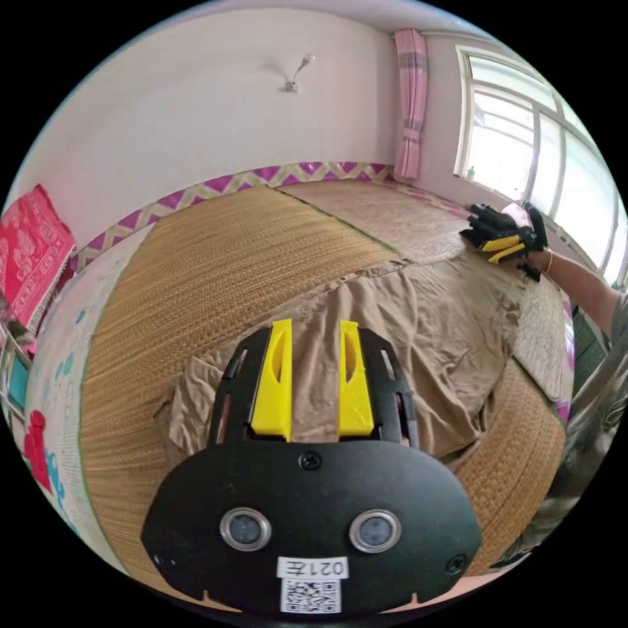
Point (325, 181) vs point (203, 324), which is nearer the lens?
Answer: point (203, 324)
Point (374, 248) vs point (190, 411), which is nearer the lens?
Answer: point (190, 411)
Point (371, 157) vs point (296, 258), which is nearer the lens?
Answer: point (296, 258)
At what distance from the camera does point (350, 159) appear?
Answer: about 69.9in
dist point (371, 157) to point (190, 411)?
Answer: about 117.9in
